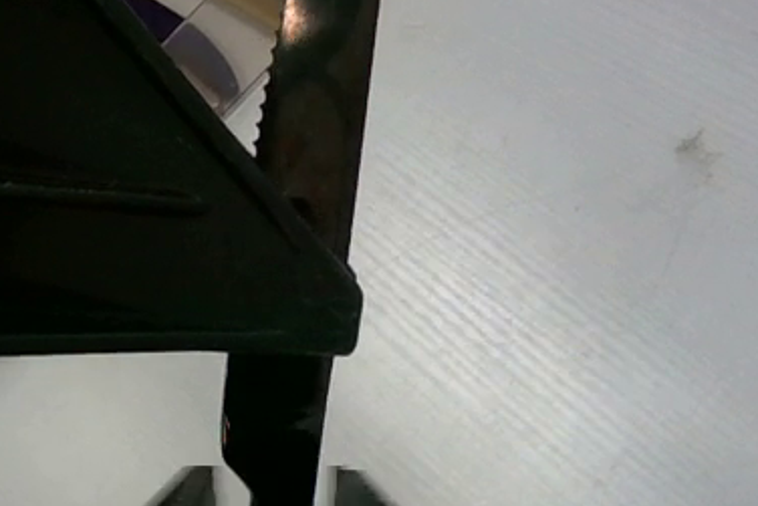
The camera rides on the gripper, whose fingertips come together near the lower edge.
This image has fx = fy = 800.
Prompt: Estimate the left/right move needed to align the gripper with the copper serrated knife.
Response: right by 0.7 cm

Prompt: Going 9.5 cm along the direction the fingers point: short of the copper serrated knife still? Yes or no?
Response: no

